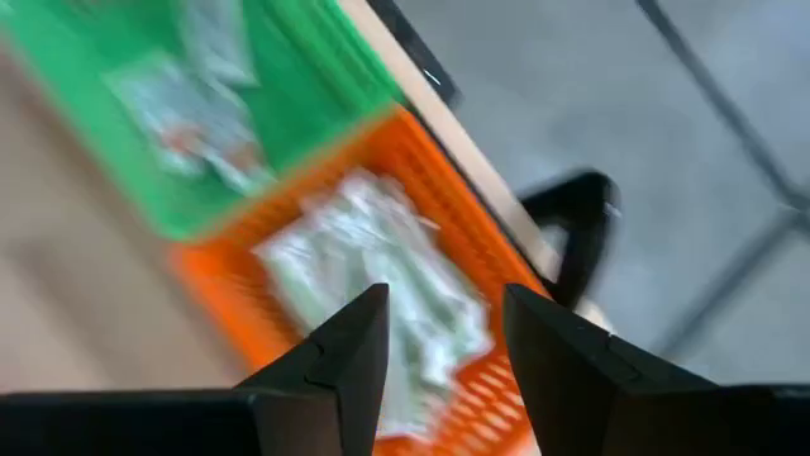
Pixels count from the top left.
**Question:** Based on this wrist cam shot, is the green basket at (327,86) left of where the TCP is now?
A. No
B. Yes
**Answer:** B.

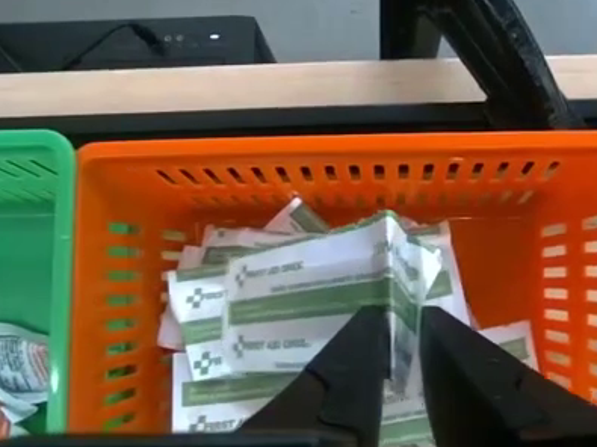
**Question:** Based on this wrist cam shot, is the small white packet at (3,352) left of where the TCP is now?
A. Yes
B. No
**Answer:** A.

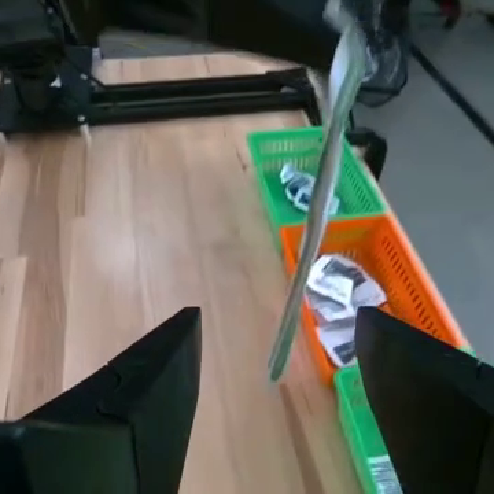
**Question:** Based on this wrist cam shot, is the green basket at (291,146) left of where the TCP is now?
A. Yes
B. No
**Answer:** B.

